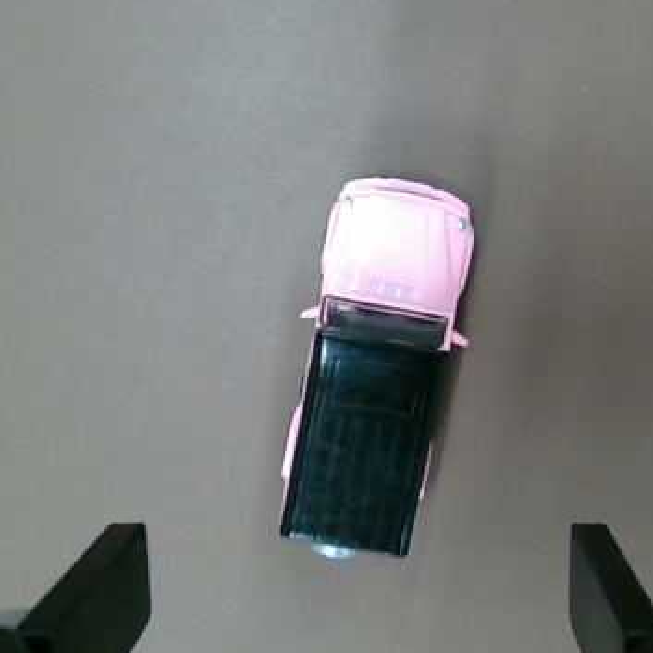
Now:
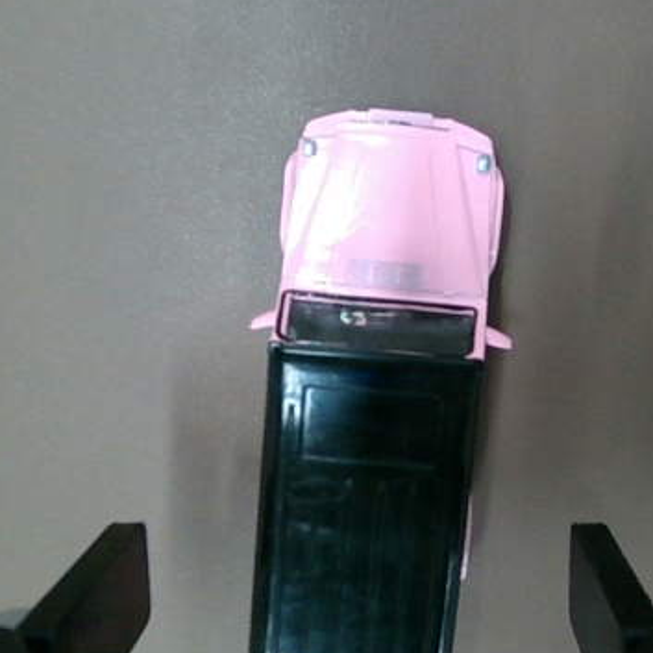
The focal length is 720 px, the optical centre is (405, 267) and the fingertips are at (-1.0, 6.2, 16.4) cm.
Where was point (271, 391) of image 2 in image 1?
[313, 358]
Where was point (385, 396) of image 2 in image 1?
[385, 368]
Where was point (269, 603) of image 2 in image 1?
[298, 492]
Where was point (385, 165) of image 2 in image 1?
[397, 219]
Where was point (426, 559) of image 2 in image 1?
[400, 472]
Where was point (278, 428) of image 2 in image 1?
[316, 381]
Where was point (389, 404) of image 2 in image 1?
[387, 373]
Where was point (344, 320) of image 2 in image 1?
[362, 318]
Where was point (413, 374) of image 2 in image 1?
[404, 356]
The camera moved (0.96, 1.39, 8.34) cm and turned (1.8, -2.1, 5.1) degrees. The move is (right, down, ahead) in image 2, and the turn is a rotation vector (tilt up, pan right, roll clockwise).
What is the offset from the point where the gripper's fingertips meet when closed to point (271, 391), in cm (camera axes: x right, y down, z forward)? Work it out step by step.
Match in image 1: (313, 358)
Lens distortion: small
Corrected for the turn = (313, 358) rotated by (-1.8, 2.1, -5.1) degrees = (349, 387)
Shift in x = 349 − 271 = 78 px
Pixels from centre = 349 − 405 = -56 px
Depth = (focal length × move right − pixels from centre × move ahead) ÷ shift = (720 × 0.96 − (-56) × 8.34) ÷ 78 = (691.2 − (-467.04)) ÷ 78 = 1158.24 ÷ 78 = 14.8 cm
Right of the camera = (x − centre x) × depth ÷ focal length = (271 − 405) × 14.8 ÷ 720 = -2.8 cm
Down from the camera = (y − centre y) × depth ÷ focal length = (391 − 267) × 14.8 ÷ 720 = 2.5 cm
Offset = (right, down, depth) − fingertips = (-2.8, 2.5, 14.8) − (-1.0, 6.2, 16.4) = (-1.8, -3.7, -1.6) cm
Between the fingers? no
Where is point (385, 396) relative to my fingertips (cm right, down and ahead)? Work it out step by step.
Match in image 1: (385, 368)
Lens distortion: small
Corrected for the turn = (385, 368) rotated by (-1.8, 2.1, -5.1) degrees = (421, 391)
Shift in x = 421 − 385 = 36 px
Pixels from centre = 421 − 405 = 16 px
Depth = (focal length × move right − pixels from centre × move ahead) ÷ shift = (720 × 0.96 − 16 × 8.34) ÷ 36 = (691.2 − 133.44) ÷ 36 = 557.76 ÷ 36 = 15.5 cm
Right of the camera = (x − centre x) × depth ÷ focal length = (385 − 405) × 15.5 ÷ 720 = -0.4 cm
Down from the camera = (y − centre y) × depth ÷ focal length = (396 − 267) × 15.5 ÷ 720 = 2.8 cm
Offset = (right, down, depth) − fingertips = (-0.4, 2.8, 15.5) − (-1.0, 6.2, 16.4) = (0.6, -3.4, -0.9) cm
Between the fingers? no
